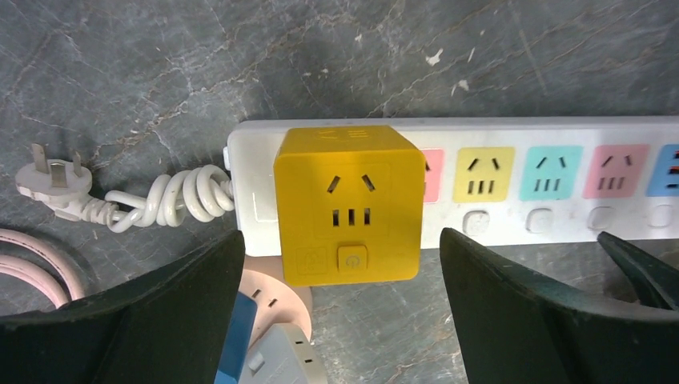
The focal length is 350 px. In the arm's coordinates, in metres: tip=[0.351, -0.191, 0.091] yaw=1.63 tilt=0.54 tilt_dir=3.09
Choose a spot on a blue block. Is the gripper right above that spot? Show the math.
Blue block: pixel (234, 351)
Going straight down, the gripper lands at: (340, 236)
Error right in the picture ≈ -0.056 m
Error up in the picture ≈ -0.072 m
Picture right, in the arm's axes = (cos(yaw), sin(yaw)) = (cos(1.63), sin(1.63)) = (-0.059, 0.998)
Picture up, in the arm's axes = (-sin(yaw), cos(yaw)) = (-0.998, -0.059)
Move = error right × picture right + error up × picture up = -0.056 × (-0.059, 0.998) + (-0.072) × (-0.998, -0.059) = (0.075, -0.052) m
Goal = tip + move = (0.351, -0.191) + (0.075, -0.052) = (0.426, -0.243) m
Distance to move = √(0.075² + (-0.052)²) = 0.091 m
Lined up (within 0.02 m)? 0.091 ≥ 0.02, so no
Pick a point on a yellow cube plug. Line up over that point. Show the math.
Yellow cube plug: pixel (347, 168)
Going straight down, the gripper lands at: (340, 236)
Error right in the picture ≈ 0.003 m
Error up in the picture ≈ 0.032 m
Picture right, in the arm's axes = (cos(yaw), sin(yaw)) = (cos(1.63), sin(1.63)) = (-0.059, 0.998)
Picture up, in the arm's axes = (-sin(yaw), cos(yaw)) = (-0.998, -0.059)
Move = error right × picture right + error up × picture up = 0.003 × (-0.059, 0.998) + 0.032 × (-0.998, -0.059) = (-0.032, 0.001) m
Goal = tip + move = (0.351, -0.191) + (-0.032, 0.001) = (0.319, -0.190) m
Distance to move = √((-0.032)² + 0.001²) = 0.032 m
Lined up already (within 0.02 m)? 0.032 ≥ 0.02, so no
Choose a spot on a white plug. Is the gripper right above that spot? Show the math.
White plug: pixel (53, 180)
Going straight down, the gripper lands at: (340, 236)
Error right in the picture ≈ -0.159 m
Error up in the picture ≈ 0.010 m
Picture right, in the arm's axes = (cos(yaw), sin(yaw)) = (cos(1.63), sin(1.63)) = (-0.059, 0.998)
Picture up, in the arm's axes = (-sin(yaw), cos(yaw)) = (-0.998, -0.059)
Move = error right × picture right + error up × picture up = -0.159 × (-0.059, 0.998) + 0.010 × (-0.998, -0.059) = (-0.001, -0.159) m
Goal = tip + move = (0.351, -0.191) + (-0.001, -0.159) = (0.350, -0.350) m
Distance to move = √((-0.001)² + (-0.159)²) = 0.159 m
Lined up (within 0.02 m)? 0.159 ≥ 0.02, so no
